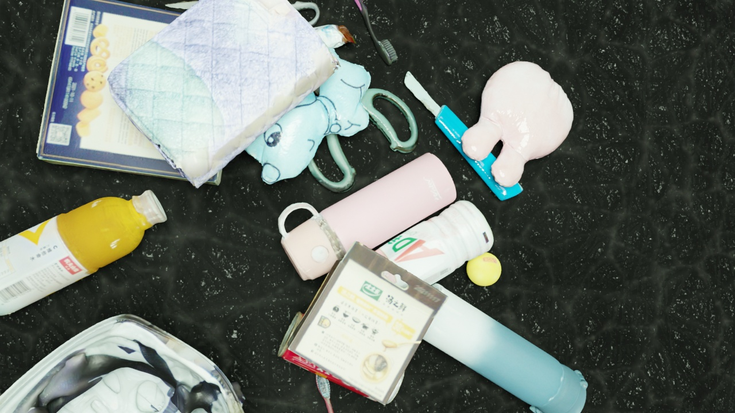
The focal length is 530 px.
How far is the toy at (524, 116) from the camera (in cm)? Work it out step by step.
Edge pixels: (551, 77), (470, 158)
Actual span across the line of sight ≈ 14.0 cm
Apparent span = √((551 - 470)² + (158 - 77)²) = 115 px
Distance from the camera = focal length · actual span / apparent span = 530 · 14.0 / 115 = 64.5 cm
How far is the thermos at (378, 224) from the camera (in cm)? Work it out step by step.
Edge pixels: (284, 250), (447, 169)
Actual span across the line of sight ≈ 20.6 cm
Apparent span = √((447 - 284)² + (250 - 169)²) = 182 px
Distance from the camera = focal length · actual span / apparent span = 530 · 20.6 / 182 = 60.0 cm
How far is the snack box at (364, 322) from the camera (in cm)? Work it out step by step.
Edge pixels: (392, 261), (330, 380)
Actual span across the line of sight ≈ 13.6 cm
Apparent span = √((392 - 330)² + (380 - 261)²) = 134 px
Distance from the camera = focal length · actual span / apparent span = 530 · 13.6 / 134 = 53.8 cm
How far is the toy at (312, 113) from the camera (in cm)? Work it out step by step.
Edge pixels: (363, 67), (265, 183)
Actual span across the line of sight ≈ 16.9 cm
Apparent span = √((363 - 265)² + (183 - 67)²) = 152 px
Distance from the camera = focal length · actual span / apparent span = 530 · 16.9 / 152 = 58.9 cm
